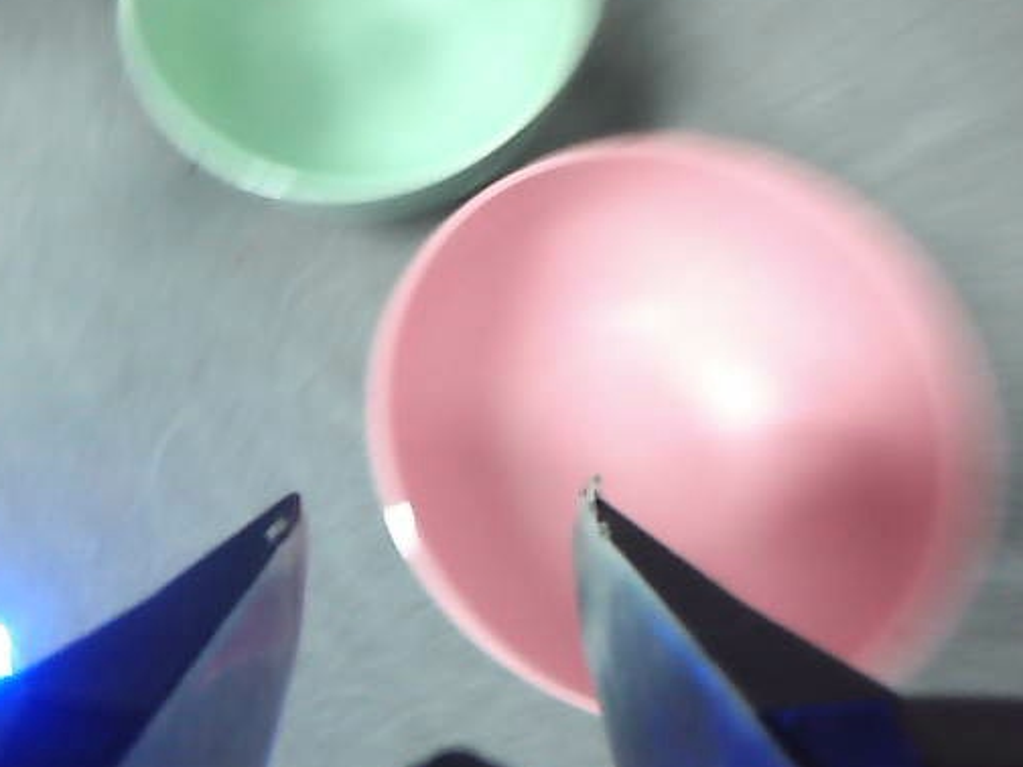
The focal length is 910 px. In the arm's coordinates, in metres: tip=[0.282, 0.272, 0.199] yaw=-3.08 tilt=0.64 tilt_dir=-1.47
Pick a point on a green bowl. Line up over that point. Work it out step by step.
Green bowl: at (354, 11)
Going straight down, the gripper lands at: (450, 551)
Gap right in the picture ≈ -0.038 m
Gap up in the picture ≈ 0.199 m
Picture right, in the arm's axes = (cos(yaw), sin(yaw)) = (cos(-3.08), sin(-3.08)) = (-0.998, -0.062)
Picture up, in the arm's axes = (-sin(yaw), cos(yaw)) = (0.062, -0.998)
Move = gap right · picture right + gap up · picture up = -0.038 · (-0.998, -0.062) + 0.199 · (0.062, -0.998) = (0.050, -0.196) m
Target = tip + move = (0.282, 0.272) + (0.050, -0.196) = (0.332, 0.076) m
Distance to move = √(0.050² + (-0.196)²) = 0.202 m
Lined up before moving (within 0.02 m)? 0.202 ≥ 0.02, so no
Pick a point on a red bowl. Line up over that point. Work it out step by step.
Red bowl: at (693, 404)
Going straight down, the gripper lands at: (450, 551)
Gap right in the picture ≈ 0.079 m
Gap up in the picture ≈ 0.049 m
Picture right, in the arm's axes = (cos(yaw), sin(yaw)) = (cos(-3.08), sin(-3.08)) = (-0.998, -0.062)
Picture up, in the arm's axes = (-sin(yaw), cos(yaw)) = (0.062, -0.998)
Move = gap right · picture right + gap up · picture up = 0.079 · (-0.998, -0.062) + 0.049 · (0.062, -0.998) = (-0.076, -0.054) m
Target = tip + move = (0.282, 0.272) + (-0.076, -0.054) = (0.206, 0.218) m
Distance to move = √((-0.076)² + (-0.054)²) = 0.093 m
Lined up before moving (within 0.02 m)? 0.093 ≥ 0.02, so no
